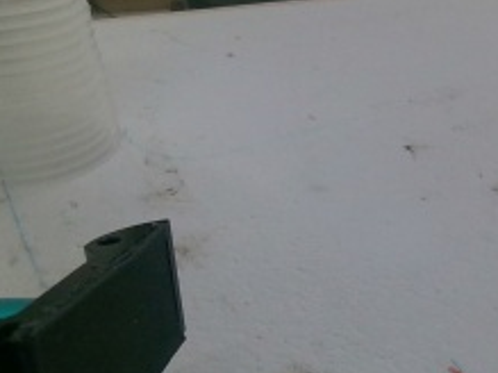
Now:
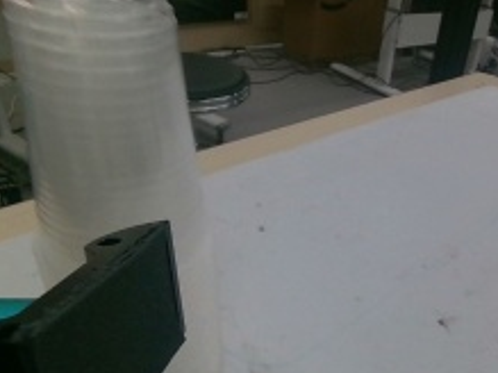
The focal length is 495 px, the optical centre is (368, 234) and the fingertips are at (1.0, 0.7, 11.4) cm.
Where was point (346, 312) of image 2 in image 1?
[291, 127]
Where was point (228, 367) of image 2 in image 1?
[122, 152]
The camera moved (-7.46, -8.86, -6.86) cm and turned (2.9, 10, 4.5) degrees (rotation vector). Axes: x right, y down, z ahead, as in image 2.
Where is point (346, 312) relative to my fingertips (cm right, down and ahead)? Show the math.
Match in image 1: (291, 127)
Lens distortion: small
With the camera's turn undone = (291, 127) rotated by (-2.9, -10, -4.5) degrees = (193, 159)
Parallax in x = 193 - 346 = -153 px
Pixels from centre = 193 - 368 = -175 px
Depth = (focal length * move right - pixels from centre * move ahead) / parallax = (495 * (-7.46) - (-175) * (-6.86)) / (-153) = (-3692.7 - 1200.5) / (-153) = -4893.2 / (-153) = 32.0 cm
Right of the camera = (x - centre x) * depth / focal length = (346 - 368) * 32.0 / 495 = -1.4 cm
Down from the camera = (y - centre y) * depth / focal length = (312 - 234) * 32.0 / 495 = 5.0 cm
From the fingertips = (right, down, depth) - fingertips = (-1.4, 5.0, 32.0) - (1.0, 0.7, 11.4) = (-2.4, 4.3, 20.6) cm
Is that point where the fingertips would close? no
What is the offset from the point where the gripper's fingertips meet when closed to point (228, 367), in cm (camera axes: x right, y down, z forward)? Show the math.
Match in image 1: (122, 152)
Lens distortion: small
With the camera's turn undone = (122, 152) rotated by (-2.9, -10, -4.5) degrees = (-1, 195)
Parallax in x = -1 - 228 = -229 px
Pixels from centre = -1 - 368 = -369 px
Depth = (focal length * move right - pixels from centre * move ahead) / parallax = (495 * (-7.46) - (-369) * (-6.86)) / (-229) = (-3692.7 - 2531.34) / (-229) = -6224.04 / (-229) = 27.2 cm
Right of the camera = (x - centre x) * depth / focal length = (228 - 368) * 27.2 / 495 = -7.7 cm
Down from the camera = (y - centre y) * depth / focal length = (367 - 234) * 27.2 / 495 = 7.3 cm
From the fingertips = (right, down, depth) - fingertips = (-7.7, 7.3, 27.2) - (1.0, 0.7, 11.4) = (-8.7, 6.6, 15.8) cm
Is that point where the fingertips would close? no
